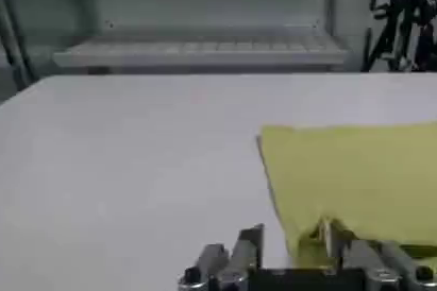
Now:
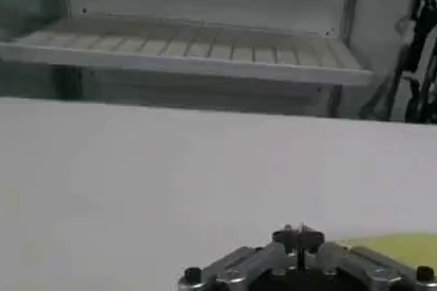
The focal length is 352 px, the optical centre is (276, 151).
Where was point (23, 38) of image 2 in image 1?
[73, 48]
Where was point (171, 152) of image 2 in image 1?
[206, 94]
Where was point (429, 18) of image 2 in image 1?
[397, 5]
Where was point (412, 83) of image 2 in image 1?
[389, 61]
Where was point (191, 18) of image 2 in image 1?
[199, 24]
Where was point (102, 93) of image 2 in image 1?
hidden
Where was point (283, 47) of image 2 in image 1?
[276, 39]
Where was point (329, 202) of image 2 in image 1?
[305, 109]
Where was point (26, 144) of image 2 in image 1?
[117, 95]
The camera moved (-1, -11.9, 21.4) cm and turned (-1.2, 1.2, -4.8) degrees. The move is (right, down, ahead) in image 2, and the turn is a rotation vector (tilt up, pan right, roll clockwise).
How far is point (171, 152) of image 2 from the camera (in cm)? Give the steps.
In image 1: (206, 94)
Lens distortion: small
With the camera's turn undone = (206, 94) rotated by (1.2, -1.2, 4.8) degrees = (203, 80)
Disparity in y = 80 - 152 = -72 px
Pixels from centre = 80 - 151 = -71 px
Depth = (focal length * move down - pixels from centre * move ahead) / disparity = (352 * (-11.9) - (-71) * 21.4) / (-72) = (-4188.8 - (-1519.4)) / (-72) = -2669.4 / (-72) = 37.1 cm
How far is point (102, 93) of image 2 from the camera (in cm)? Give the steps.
In image 1: hidden, so can't triangulate
Estimated depth ≈ 121.4 cm
